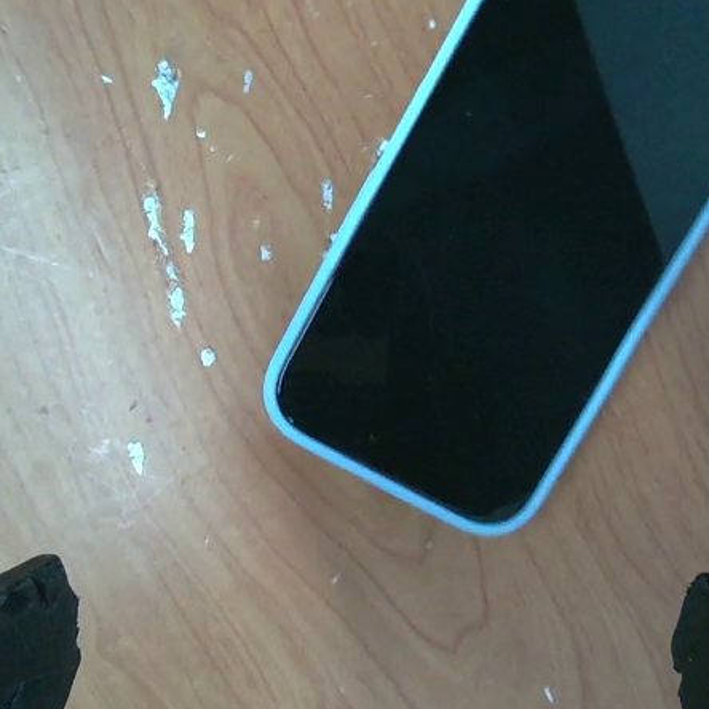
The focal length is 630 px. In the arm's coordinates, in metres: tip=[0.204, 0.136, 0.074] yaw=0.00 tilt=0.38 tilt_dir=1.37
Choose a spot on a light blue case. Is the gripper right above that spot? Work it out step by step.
Light blue case: at (280, 368)
Spot straight below the gripper: (362, 485)
Gap right in the image ~ -0.019 m
Gap up in the image ~ 0.029 m
Image right, in the arm's axes = (cos(yaw), sin(yaw)) = (cos(0.00), sin(0.00)) = (1.000, 0.000)
Image up, in the arm's axes = (-sin(yaw), cos(yaw)) = (0.000, 1.000)
Move = gap right * image right + gap up * image up = -0.019 * (1.000, 0.000) + 0.029 * (0.000, 1.000) = (-0.019, 0.029) m
Goal = tip + move = (0.204, 0.136) + (-0.019, 0.029) = (0.185, 0.165) m
Length of the move = sqrt((-0.019)**2 + 0.029**2) = 0.035 m
Lined up (within 0.02 m)? 0.035 >= 0.02, so no
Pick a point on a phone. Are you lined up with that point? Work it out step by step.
Phone: at (578, 133)
Spot straight below the gripper: (362, 485)
Gap right in the image ~ 0.052 m
Gap up in the image ~ 0.083 m
Image right, in the arm's axes = (cos(yaw), sin(yaw)) = (cos(0.00), sin(0.00)) = (1.000, 0.000)
Image up, in the arm's axes = (-sin(yaw), cos(yaw)) = (0.000, 1.000)
Move = gap right * image right + gap up * image up = 0.052 * (1.000, 0.000) + 0.083 * (0.000, 1.000) = (0.052, 0.083) m
Goal = tip + move = (0.204, 0.136) + (0.052, 0.083) = (0.256, 0.219) m
Length of the move = sqrt(0.052**2 + 0.083**2) = 0.098 m
Lined up (within 0.02 m)? 0.098 >= 0.02, so no
